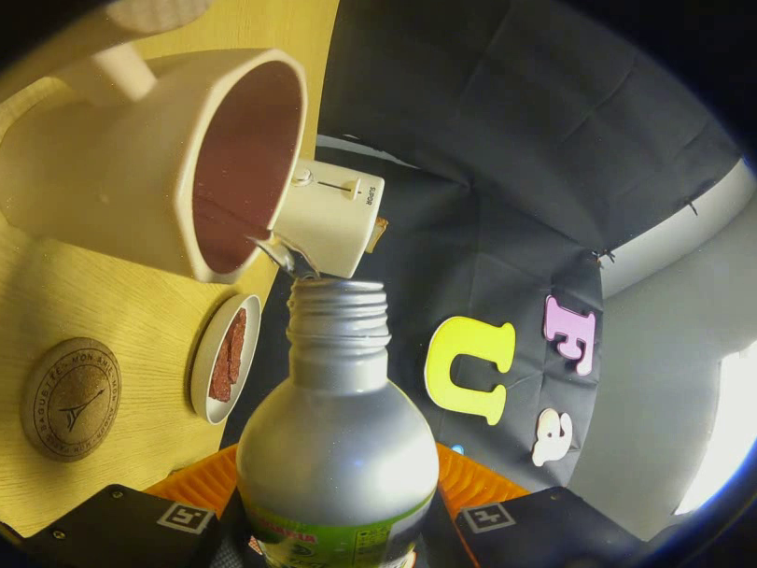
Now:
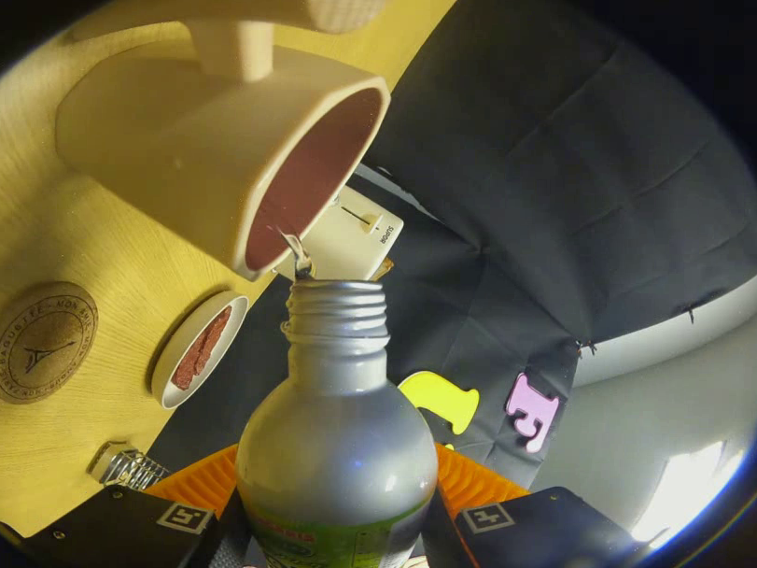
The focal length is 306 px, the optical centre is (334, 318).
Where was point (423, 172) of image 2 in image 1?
[385, 126]
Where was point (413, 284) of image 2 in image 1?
[416, 235]
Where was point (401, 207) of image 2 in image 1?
[379, 166]
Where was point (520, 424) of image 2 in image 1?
[563, 348]
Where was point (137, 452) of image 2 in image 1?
hidden
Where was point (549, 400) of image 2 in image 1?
[584, 317]
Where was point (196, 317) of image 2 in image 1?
[213, 329]
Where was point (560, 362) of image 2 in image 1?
[583, 275]
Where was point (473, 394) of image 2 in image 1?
[508, 328]
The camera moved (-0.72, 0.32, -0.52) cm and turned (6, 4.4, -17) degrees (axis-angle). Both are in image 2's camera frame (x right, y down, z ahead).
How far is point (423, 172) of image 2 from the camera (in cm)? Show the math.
Same point in image 1: (385, 126)
Lens distortion: too large to triangulate
Depth: about 80.5 cm
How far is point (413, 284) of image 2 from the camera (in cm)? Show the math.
Same point in image 1: (416, 235)
Lens distortion: too large to triangulate
Depth: about 83.6 cm
